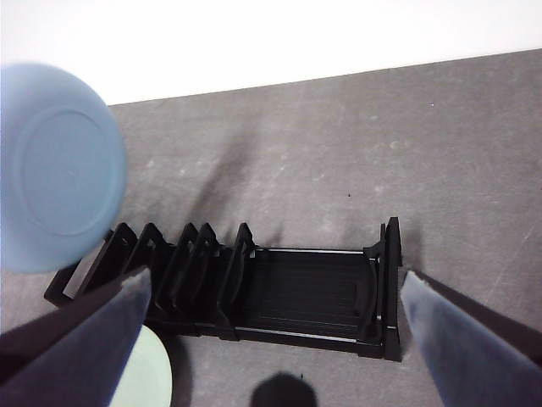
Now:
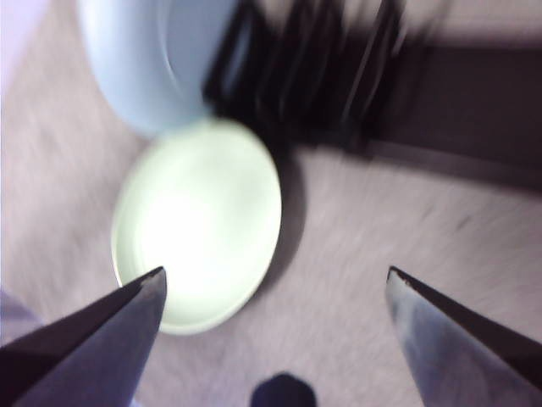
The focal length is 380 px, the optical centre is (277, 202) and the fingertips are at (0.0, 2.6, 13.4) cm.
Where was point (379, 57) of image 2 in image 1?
[239, 266]
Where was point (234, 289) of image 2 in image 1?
out of view
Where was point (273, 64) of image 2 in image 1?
[168, 275]
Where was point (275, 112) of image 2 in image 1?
[168, 310]
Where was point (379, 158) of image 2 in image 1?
[244, 339]
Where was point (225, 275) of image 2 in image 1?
out of view
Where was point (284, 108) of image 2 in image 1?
[175, 306]
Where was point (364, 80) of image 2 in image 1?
[228, 284]
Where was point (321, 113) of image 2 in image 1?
[202, 310]
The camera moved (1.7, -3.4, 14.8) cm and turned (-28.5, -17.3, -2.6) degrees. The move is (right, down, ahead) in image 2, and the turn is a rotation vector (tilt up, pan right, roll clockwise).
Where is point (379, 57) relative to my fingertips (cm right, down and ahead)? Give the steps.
In image 1: (239, 266)
Lens distortion: small, but the point shifts too little to triangulate reliably
Depth ≈ 29.4 cm
Right of the camera = (x - centre x) · depth / focal length = (379 - 277) · 29.4 / 380 = 7.9 cm
Down from the camera = (y - centre y) · depth / focal length = (57 - 202) · 29.4 / 380 = -11.2 cm
From the fingertips = (right, down, depth) - fingertips = (7.9, -11.2, 29.4) - (0.0, 2.6, 13.4) = (7.9, -13.8, 16.0) cm
Would the fingertips close on that exact spot? no
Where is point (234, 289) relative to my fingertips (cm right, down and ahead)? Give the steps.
In image 1: out of view, so can't triangulate
Depth ≈ 33.1 cm
Right of the camera = (x - centre x) · depth / focal length = (234 - 277) · 33.1 / 380 = -3.7 cm
Down from the camera = (y - centre y) · depth / focal length = (289 - 202) · 33.1 / 380 = 7.6 cm
From the fingertips = (right, down, depth) - fingertips = (-3.7, 7.6, 33.1) - (0.0, 2.6, 13.4) = (-3.7, 5.0, 19.7) cm
Would the fingertips close on that exact spot? no
